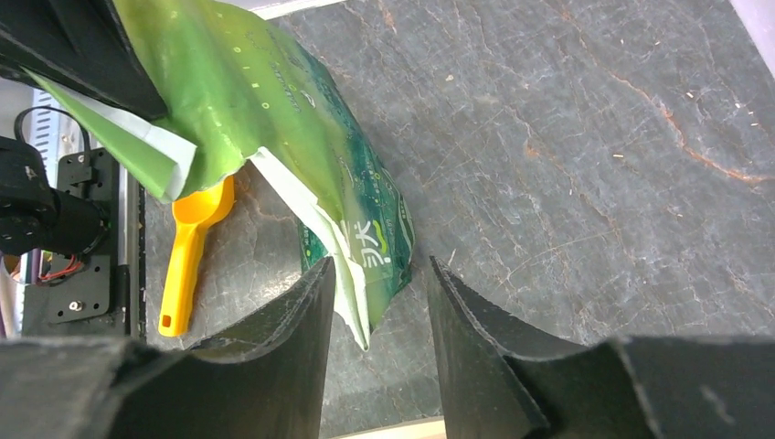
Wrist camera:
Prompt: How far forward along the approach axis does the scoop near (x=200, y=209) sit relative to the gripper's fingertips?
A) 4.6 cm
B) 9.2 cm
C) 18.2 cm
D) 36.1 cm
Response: C) 18.2 cm

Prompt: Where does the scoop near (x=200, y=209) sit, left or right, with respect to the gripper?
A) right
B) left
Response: B) left

